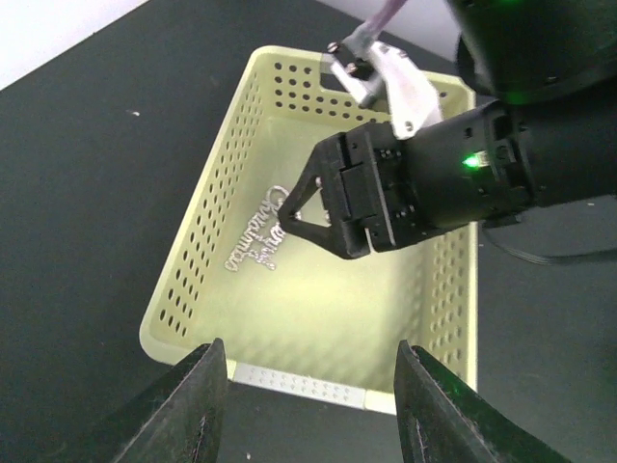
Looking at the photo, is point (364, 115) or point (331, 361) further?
point (364, 115)

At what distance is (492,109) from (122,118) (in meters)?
0.39

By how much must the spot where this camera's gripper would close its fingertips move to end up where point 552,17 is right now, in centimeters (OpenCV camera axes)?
(7.4, -10.0, 1.9)

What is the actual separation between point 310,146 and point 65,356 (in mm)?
299

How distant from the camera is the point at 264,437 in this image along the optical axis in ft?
0.92

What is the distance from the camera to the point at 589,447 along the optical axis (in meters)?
0.29

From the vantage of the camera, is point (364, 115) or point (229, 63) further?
point (229, 63)

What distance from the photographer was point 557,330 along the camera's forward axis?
332 millimetres

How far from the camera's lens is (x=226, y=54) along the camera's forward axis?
1.574ft

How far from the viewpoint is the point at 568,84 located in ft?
0.42

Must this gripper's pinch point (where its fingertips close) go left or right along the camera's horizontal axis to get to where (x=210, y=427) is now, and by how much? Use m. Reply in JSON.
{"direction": "left", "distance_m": 0.022}

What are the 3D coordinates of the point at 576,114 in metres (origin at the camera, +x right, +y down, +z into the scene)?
(0.102, -0.046, 0.142)

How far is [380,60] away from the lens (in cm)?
20.8

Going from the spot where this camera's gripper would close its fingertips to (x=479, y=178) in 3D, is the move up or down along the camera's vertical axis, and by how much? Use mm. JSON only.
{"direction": "up", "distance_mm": 58}

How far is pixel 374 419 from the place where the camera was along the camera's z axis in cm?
29.2

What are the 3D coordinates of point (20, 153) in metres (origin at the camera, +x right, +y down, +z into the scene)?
(-0.304, -0.085, 0.394)

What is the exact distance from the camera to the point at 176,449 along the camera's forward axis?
2.58 inches

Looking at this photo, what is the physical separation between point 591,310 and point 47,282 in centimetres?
48.9

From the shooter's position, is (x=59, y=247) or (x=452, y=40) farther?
(x=452, y=40)

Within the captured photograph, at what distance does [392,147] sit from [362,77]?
5.2 centimetres

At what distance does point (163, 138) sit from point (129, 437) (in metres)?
0.41

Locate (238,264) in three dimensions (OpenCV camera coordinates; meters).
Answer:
(-0.064, 0.028, 0.343)

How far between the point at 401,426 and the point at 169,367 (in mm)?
259

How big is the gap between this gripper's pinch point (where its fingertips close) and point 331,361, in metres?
0.23

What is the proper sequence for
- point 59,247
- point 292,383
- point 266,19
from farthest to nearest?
point 266,19, point 59,247, point 292,383

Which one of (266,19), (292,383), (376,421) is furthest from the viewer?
(266,19)

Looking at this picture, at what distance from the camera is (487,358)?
12.51 inches
